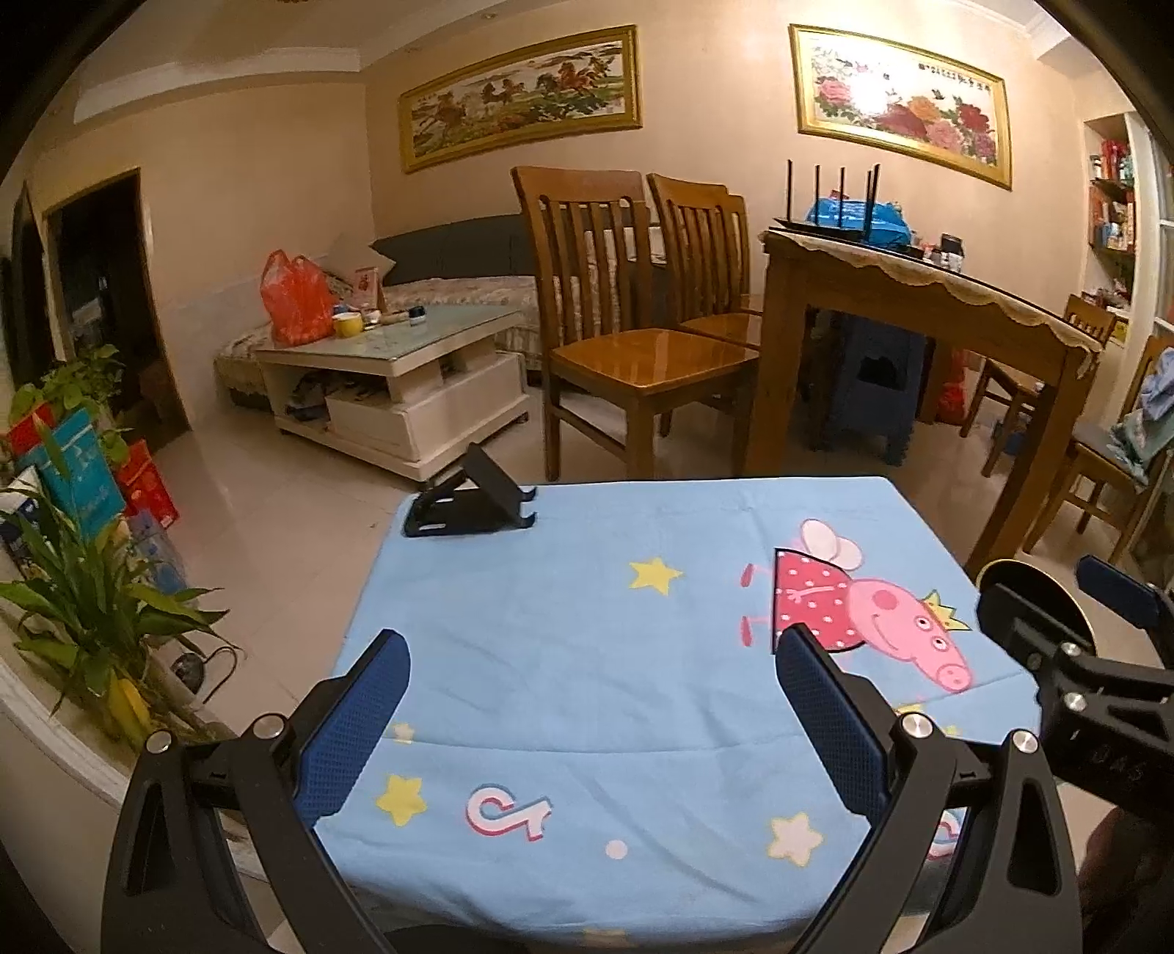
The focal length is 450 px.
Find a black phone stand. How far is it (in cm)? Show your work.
Location: (474, 503)
Endpoints: (466, 449), (470, 535)
Apparent size = sqrt((470 - 466)^2 + (535 - 449)^2) = 86 px
Physical size: about 9.1 cm
Depth = focal length * physical size / apparent size = 450 * 9.1 / 86 = 47.6 cm
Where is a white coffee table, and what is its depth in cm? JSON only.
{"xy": [397, 368], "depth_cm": 114.1}
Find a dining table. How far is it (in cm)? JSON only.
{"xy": [925, 294], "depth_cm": 64.1}
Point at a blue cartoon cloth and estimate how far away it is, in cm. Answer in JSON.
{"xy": [588, 632], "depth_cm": 36.3}
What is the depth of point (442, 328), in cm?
134.5
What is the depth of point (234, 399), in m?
2.241
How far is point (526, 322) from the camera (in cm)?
175.1
